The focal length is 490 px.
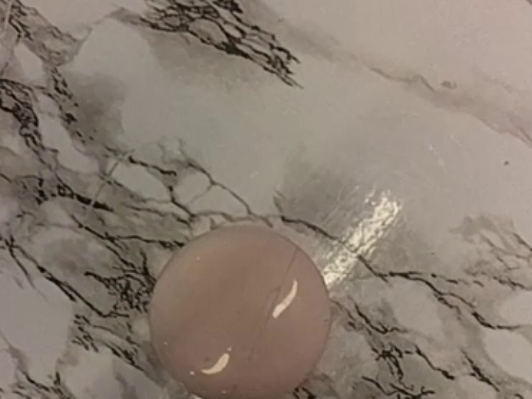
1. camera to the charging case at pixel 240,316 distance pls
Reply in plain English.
In camera coordinates, the charging case at pixel 240,316 has a depth of 0.13 m.
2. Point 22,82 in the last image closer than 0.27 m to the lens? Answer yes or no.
yes
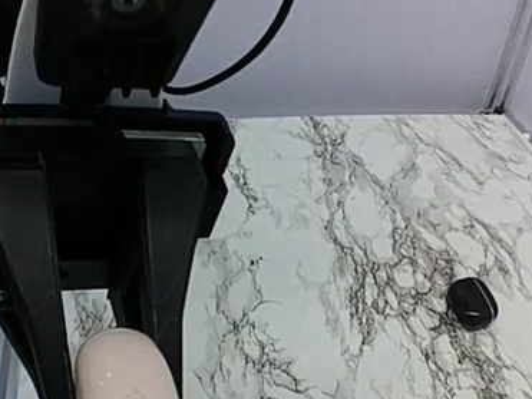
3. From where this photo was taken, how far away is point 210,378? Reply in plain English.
From the viewpoint of this photo, point 210,378 is 0.38 m away.
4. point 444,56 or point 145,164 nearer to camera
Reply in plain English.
Of point 444,56 and point 145,164, nearest the camera position is point 145,164.
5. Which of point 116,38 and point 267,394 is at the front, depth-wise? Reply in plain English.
Depth-wise, of point 116,38 and point 267,394, the nearer is point 116,38.
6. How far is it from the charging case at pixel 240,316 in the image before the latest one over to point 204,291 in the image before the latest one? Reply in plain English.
The actual distance between the charging case at pixel 240,316 in the image before the latest one and point 204,291 in the image before the latest one is close to 0.01 m.
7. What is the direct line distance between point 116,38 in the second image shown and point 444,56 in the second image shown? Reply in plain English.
Measured in 3D, the distance from point 116,38 in the second image shown to point 444,56 in the second image shown is 0.76 m.
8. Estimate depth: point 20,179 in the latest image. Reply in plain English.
The estimated depth of point 20,179 in the latest image from the camera is 0.12 m.
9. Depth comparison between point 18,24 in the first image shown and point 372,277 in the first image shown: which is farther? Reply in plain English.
For point 18,24 in the first image shown versus point 372,277 in the first image shown, the deeper object is point 18,24 in the first image shown.
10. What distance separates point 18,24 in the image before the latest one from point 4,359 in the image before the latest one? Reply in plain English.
Measured point to point, point 18,24 in the image before the latest one and point 4,359 in the image before the latest one are 0.13 m apart.
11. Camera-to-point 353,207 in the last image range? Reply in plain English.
Point 353,207 in the last image has a depth from the camera of 0.55 m.
